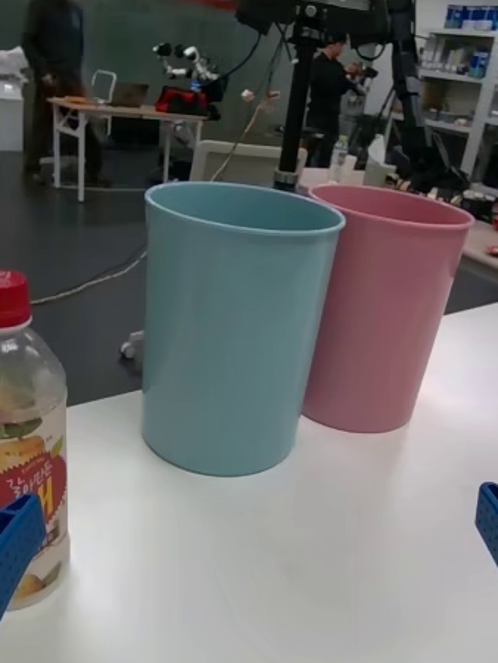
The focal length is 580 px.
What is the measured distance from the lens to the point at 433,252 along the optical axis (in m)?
0.507

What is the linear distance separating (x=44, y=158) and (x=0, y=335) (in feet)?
17.404

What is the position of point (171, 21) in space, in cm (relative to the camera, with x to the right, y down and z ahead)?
(-87.2, -350.9, 660.1)

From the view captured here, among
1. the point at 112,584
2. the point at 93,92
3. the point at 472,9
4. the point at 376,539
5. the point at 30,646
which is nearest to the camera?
the point at 30,646

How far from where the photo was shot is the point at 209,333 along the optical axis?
444 millimetres

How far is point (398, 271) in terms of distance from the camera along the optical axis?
51.0cm

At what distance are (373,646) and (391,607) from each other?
3.6 centimetres

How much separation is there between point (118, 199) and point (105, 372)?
3094mm

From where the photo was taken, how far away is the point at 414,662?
13.47 inches

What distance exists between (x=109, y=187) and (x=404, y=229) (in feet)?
16.787

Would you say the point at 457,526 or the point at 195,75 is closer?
the point at 457,526

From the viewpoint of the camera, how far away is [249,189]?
54.8 cm

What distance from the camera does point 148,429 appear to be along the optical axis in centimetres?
52.5

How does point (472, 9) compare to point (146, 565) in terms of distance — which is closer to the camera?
point (146, 565)

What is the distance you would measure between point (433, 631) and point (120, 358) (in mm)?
2234

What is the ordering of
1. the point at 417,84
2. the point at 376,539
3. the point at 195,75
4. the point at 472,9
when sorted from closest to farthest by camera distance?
the point at 376,539, the point at 417,84, the point at 195,75, the point at 472,9

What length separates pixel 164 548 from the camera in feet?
1.370

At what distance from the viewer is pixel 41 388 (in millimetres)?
313

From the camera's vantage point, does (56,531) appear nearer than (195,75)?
Yes

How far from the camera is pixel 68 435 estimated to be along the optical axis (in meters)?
0.531

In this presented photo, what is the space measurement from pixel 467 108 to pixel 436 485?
7180mm

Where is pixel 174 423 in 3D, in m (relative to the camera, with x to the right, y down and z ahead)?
(-0.063, 0.078, 0.492)

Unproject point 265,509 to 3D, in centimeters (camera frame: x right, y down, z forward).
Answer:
(1.4, 14.5, 46.7)
